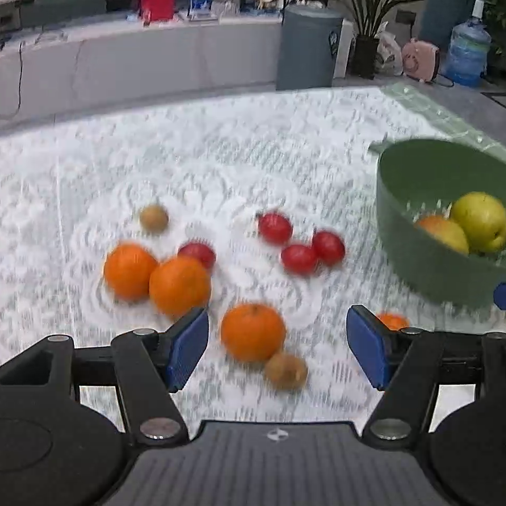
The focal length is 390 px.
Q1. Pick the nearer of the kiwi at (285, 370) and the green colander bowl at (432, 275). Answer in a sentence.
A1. For the kiwi at (285, 370) versus the green colander bowl at (432, 275), closer to the camera is the kiwi.

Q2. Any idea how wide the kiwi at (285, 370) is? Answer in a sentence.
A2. A grasp on the kiwi at (285, 370) requires a jaw opening of about 30 millimeters.

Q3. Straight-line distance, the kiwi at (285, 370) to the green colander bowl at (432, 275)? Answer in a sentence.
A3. The direct distance between the kiwi at (285, 370) and the green colander bowl at (432, 275) works out to 137 millimeters.

